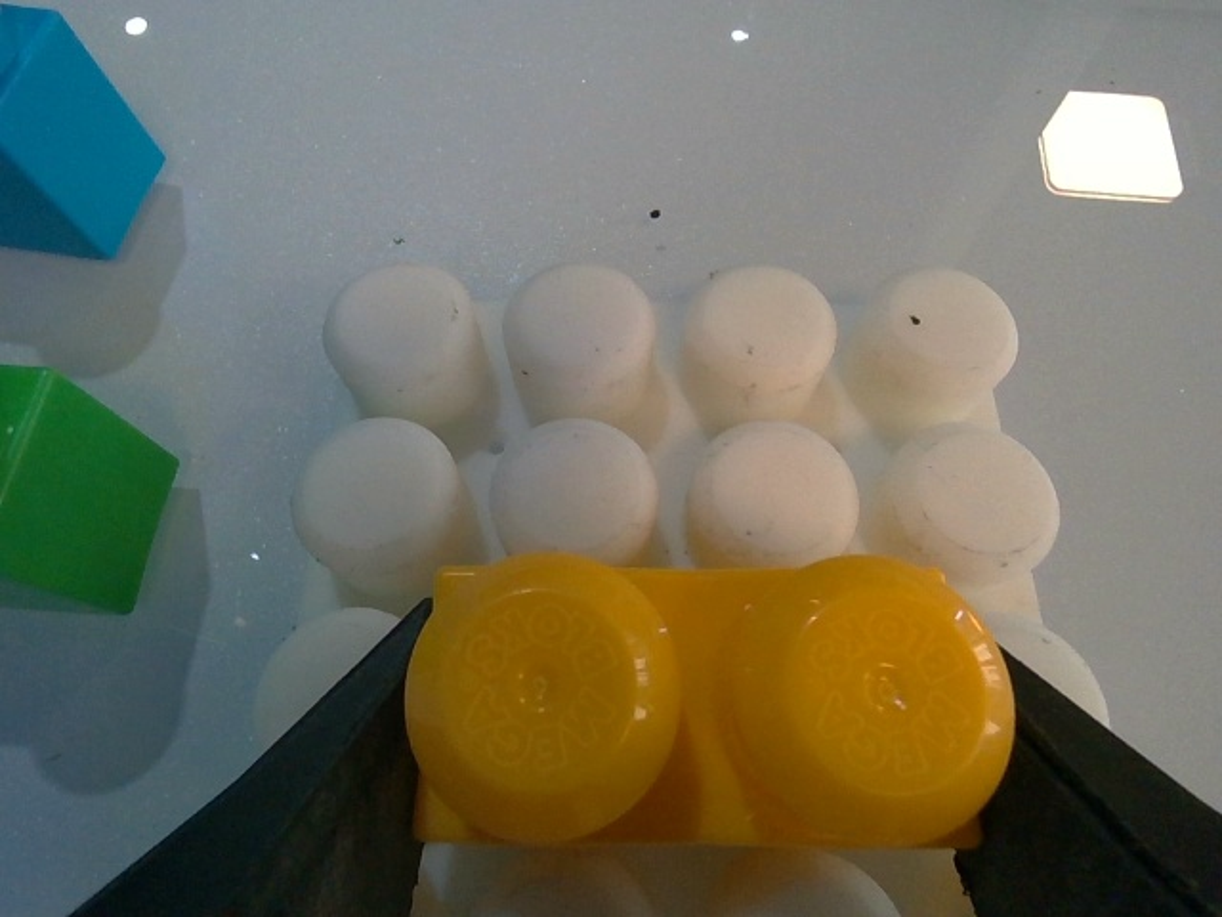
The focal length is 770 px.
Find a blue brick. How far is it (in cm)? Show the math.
Position in the image: (67, 134)
Endpoints: (83, 44), (83, 256)
Apparent span = 256 − 44 = 212 px
True span ≈ 4.3 cm
Distance = focal length × true span / apparent span = 770 × 4.3 / 212 = 15.6 cm
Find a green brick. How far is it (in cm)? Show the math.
Position in the image: (67, 488)
Endpoints: (37, 585), (94, 400)
Apparent span = √((94 − 37)² + (585 − 400)²) = 194 px
True span ≈ 3.1 cm
Distance = focal length × true span / apparent span = 770 × 3.1 / 194 = 12.3 cm
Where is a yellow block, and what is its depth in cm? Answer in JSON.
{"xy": [707, 698], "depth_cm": 8.0}
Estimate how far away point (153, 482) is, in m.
0.145
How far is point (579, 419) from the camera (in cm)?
14.4
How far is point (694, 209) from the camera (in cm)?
17.3
